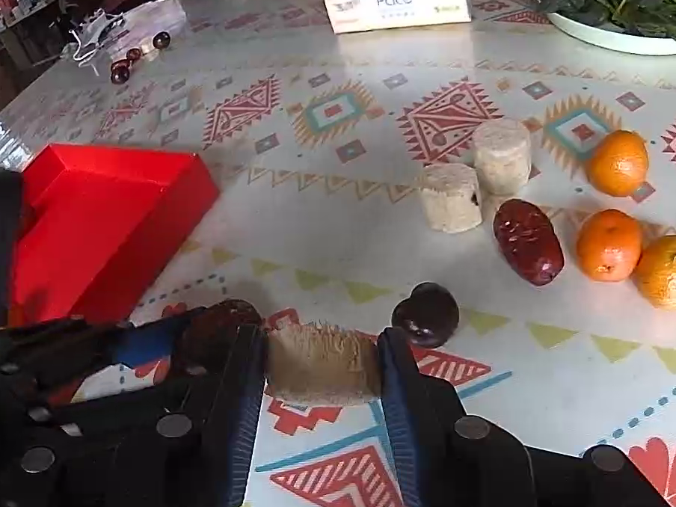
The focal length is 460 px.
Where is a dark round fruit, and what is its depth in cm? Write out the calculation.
Pixel: (428, 315)
Edges: (409, 296), (450, 337)
Apparent span = √((450 - 409)² + (337 - 296)²) = 58 px
Real span ≈ 2.4 cm
Depth = focal length × real span / apparent span = 460 × 2.4 / 58 = 19.0 cm
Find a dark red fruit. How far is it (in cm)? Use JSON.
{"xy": [524, 234], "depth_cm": 19.0}
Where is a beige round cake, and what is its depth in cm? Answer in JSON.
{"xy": [503, 140], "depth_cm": 22.5}
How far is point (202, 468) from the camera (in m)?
0.07
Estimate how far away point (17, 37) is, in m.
3.46
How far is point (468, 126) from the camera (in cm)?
29.0
